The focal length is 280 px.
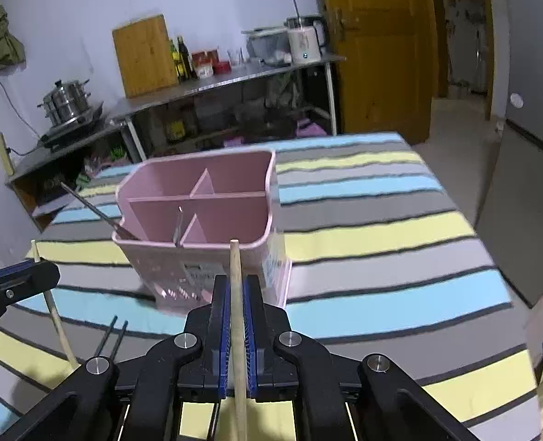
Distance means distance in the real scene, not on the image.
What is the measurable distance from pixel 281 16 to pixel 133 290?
68.12 inches

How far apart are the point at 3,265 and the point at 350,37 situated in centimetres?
212.7

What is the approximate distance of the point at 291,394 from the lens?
2.66 inches

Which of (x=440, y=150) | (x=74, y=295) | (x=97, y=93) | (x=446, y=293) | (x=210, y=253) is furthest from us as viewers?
(x=440, y=150)

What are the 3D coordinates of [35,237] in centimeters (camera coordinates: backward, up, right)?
(-113.8, -10.3, -126.3)

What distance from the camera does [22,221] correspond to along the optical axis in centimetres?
104.5

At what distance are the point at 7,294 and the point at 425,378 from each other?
1.003 feet

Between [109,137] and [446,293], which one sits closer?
[446,293]

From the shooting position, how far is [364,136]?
0.57 meters

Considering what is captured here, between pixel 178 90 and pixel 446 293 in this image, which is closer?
pixel 446 293

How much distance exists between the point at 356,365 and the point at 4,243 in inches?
59.84

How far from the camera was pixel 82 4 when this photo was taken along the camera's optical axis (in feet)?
3.17

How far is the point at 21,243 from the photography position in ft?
3.35

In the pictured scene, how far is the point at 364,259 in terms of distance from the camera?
30.5 cm

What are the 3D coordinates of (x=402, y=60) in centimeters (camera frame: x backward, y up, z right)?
(-145.4, 99.3, 87.0)

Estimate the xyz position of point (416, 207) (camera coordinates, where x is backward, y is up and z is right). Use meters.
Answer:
(-0.350, 0.016, 0.197)

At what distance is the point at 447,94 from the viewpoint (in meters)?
2.62

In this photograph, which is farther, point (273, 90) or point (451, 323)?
point (273, 90)

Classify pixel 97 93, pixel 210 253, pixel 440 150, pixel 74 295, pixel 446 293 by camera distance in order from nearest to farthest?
pixel 210 253 → pixel 446 293 → pixel 74 295 → pixel 97 93 → pixel 440 150

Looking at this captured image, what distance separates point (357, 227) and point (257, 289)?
0.27 m

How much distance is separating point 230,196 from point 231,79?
1129 mm

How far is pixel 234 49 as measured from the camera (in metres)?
1.44

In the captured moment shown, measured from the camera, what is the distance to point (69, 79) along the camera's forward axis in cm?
118.4
